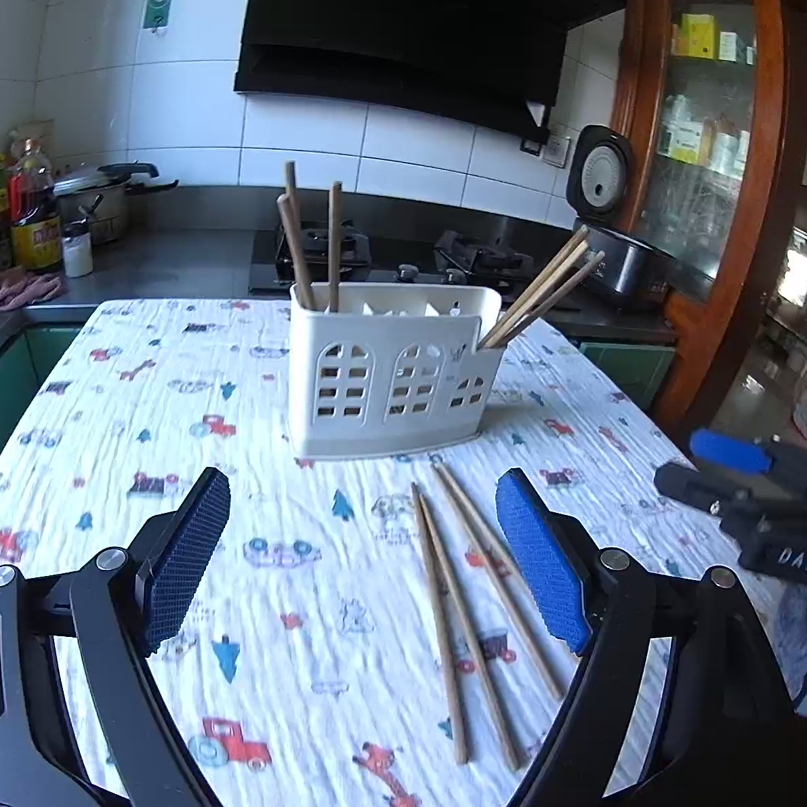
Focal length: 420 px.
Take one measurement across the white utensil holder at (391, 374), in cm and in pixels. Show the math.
Actual span ≈ 15.6 cm
Edge pixels: (394, 453), (398, 284)
Span in the image = √((398 - 394)² + (453 - 284)²) = 169 px
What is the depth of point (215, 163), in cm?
99.0
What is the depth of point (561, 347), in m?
0.663
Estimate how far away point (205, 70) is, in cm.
84.0
